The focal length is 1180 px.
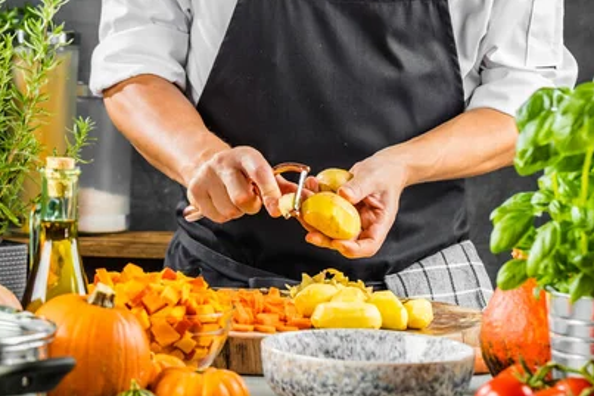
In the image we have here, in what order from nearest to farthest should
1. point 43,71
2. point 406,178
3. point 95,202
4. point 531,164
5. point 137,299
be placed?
1. point 531,164
2. point 137,299
3. point 43,71
4. point 406,178
5. point 95,202

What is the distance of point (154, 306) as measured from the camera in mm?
1420

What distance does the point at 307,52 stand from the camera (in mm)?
2293

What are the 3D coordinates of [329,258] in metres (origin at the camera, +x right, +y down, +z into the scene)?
(0.06, 0.12, 2.25)

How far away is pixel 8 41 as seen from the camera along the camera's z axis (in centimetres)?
171

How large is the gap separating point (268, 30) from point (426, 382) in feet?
3.84

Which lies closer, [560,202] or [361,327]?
[560,202]

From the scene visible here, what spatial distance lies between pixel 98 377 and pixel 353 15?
1.24 metres

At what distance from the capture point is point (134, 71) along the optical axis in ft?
7.45

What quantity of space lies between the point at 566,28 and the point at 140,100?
6.24ft

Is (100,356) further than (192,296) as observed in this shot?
No

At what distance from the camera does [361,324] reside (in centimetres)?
157

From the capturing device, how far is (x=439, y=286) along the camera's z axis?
2.27 m

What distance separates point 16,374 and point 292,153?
128 centimetres

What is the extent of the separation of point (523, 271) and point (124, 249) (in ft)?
7.41

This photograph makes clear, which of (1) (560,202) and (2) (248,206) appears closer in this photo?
(1) (560,202)

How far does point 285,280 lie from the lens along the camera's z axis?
2149 millimetres

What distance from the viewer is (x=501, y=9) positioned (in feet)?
7.73

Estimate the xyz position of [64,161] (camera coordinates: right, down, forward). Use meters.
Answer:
(-0.26, -0.04, 1.30)

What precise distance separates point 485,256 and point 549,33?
57.0 inches

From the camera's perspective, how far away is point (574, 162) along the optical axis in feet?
3.90

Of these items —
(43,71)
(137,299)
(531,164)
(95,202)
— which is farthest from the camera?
(95,202)

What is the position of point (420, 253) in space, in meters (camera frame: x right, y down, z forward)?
(0.24, 0.11, 2.33)
